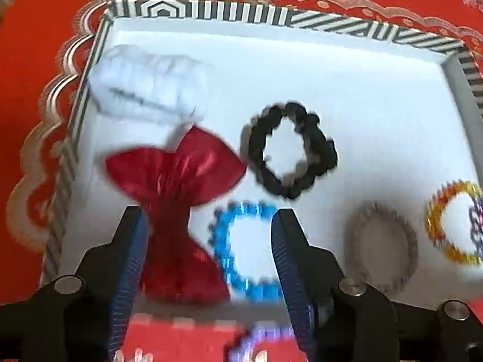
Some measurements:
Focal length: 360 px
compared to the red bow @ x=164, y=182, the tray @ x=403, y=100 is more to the right in this shot.
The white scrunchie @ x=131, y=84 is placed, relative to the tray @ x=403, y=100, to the left in this shot.
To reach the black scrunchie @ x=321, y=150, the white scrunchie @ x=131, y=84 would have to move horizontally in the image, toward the right.
